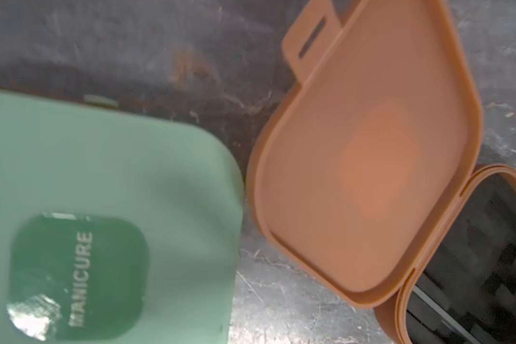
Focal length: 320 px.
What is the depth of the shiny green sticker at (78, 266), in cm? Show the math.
Actual size ~ 4.0 cm
Endpoints: (72, 340), (83, 215)
Size in the image = sqrt((83 - 72)**2 + (340 - 215)**2) = 125 px
Distance from the camera = focal length * actual size / size in the image = 320 * 4.0 / 125 = 10.2 cm
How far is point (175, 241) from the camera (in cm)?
11.3
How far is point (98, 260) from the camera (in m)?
0.106
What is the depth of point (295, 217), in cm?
13.3
